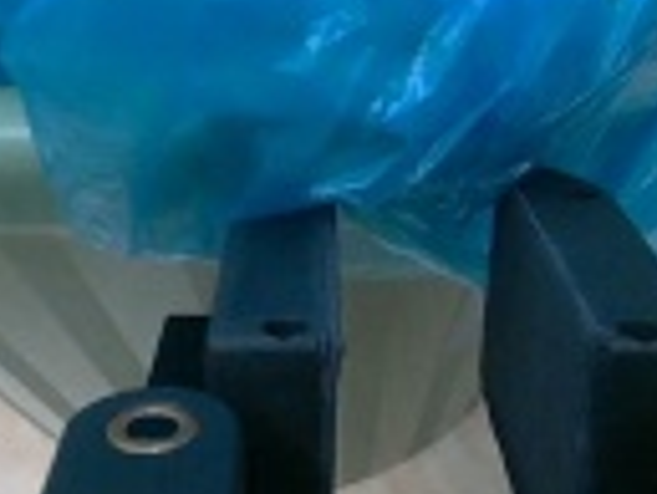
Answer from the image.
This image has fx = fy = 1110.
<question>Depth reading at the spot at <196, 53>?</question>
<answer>8.9 centimetres</answer>
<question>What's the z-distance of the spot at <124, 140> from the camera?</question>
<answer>9.2 centimetres</answer>
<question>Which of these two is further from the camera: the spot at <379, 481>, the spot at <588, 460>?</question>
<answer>the spot at <379, 481></answer>
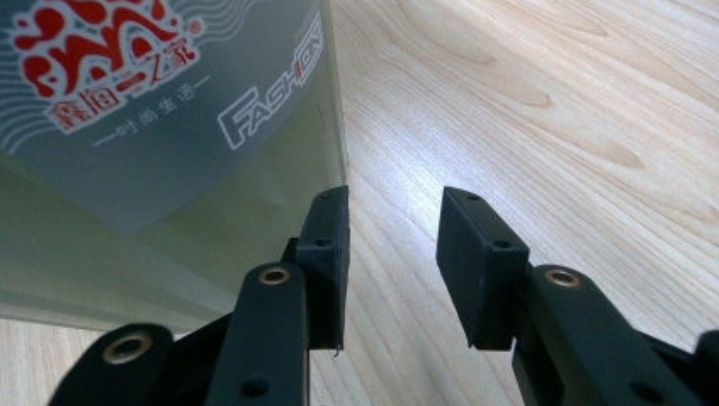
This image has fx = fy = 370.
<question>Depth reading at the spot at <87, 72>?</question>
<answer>5.7 centimetres</answer>
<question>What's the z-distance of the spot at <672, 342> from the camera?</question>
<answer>12.9 centimetres</answer>
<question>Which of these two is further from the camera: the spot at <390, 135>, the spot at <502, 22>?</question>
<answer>the spot at <502, 22></answer>
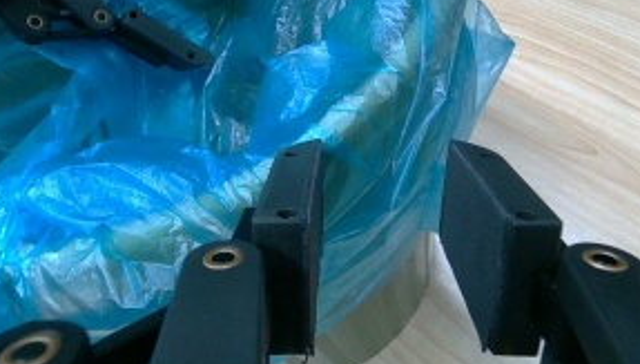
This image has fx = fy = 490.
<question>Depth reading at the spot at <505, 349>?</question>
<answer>7.9 centimetres</answer>
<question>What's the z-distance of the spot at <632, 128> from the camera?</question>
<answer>31.0 centimetres</answer>
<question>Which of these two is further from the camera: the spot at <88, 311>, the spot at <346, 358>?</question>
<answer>the spot at <346, 358></answer>
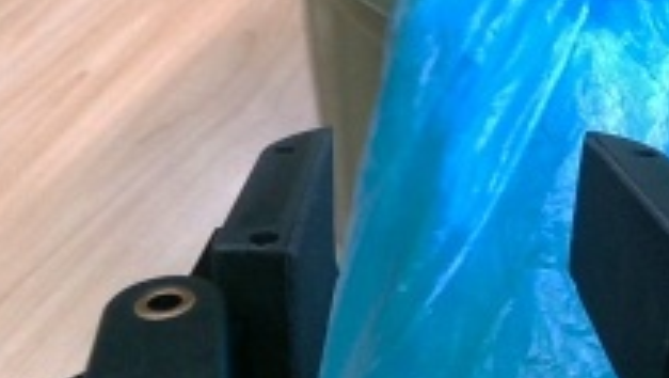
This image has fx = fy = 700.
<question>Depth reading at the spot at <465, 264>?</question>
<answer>13.5 centimetres</answer>
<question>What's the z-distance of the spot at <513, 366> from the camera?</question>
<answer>13.1 centimetres</answer>
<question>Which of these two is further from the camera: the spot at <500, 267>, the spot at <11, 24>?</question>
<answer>the spot at <11, 24></answer>
